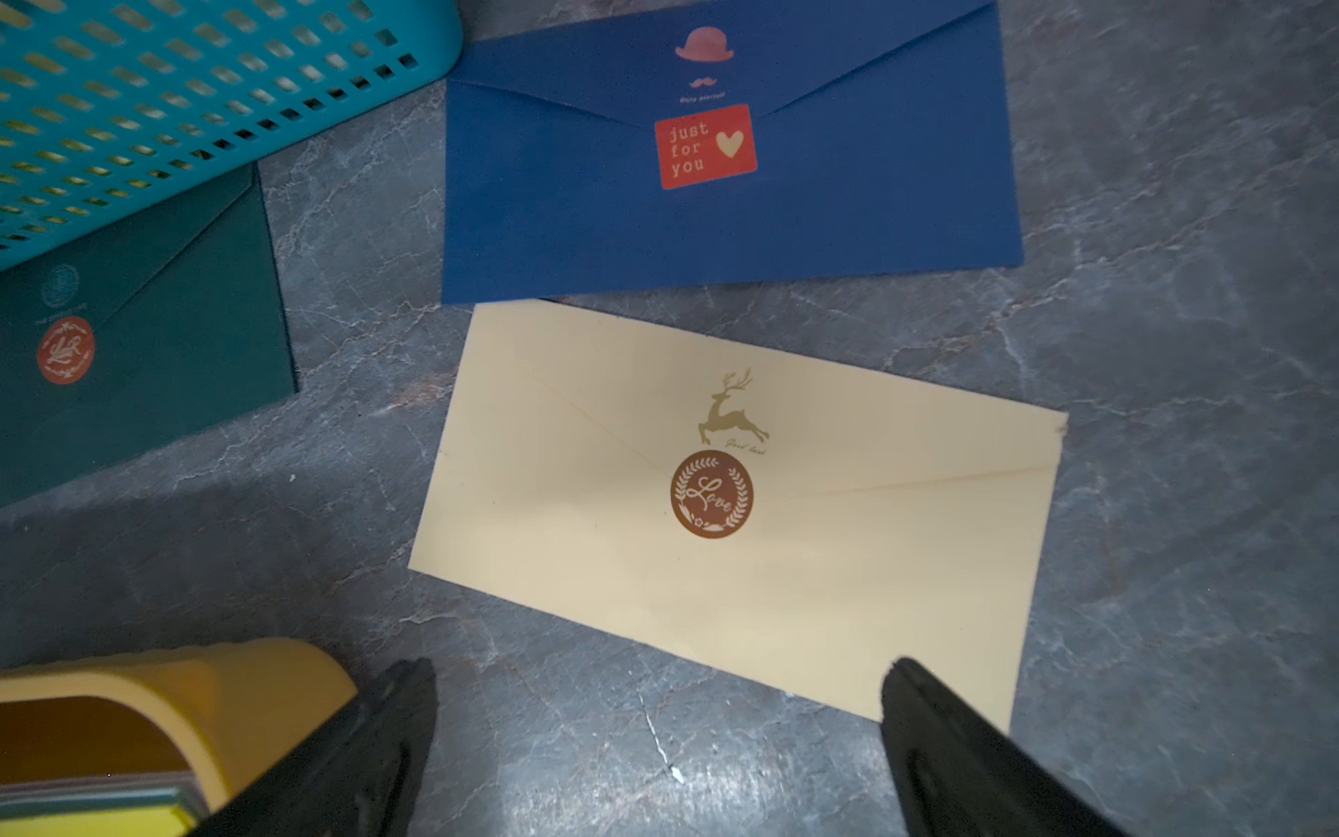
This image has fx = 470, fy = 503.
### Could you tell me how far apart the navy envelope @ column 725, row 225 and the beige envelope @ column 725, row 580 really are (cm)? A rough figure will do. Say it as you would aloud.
twelve centimetres

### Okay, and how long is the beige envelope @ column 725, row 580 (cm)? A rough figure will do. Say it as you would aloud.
twenty-two centimetres

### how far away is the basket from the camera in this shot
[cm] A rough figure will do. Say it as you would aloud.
seventeen centimetres

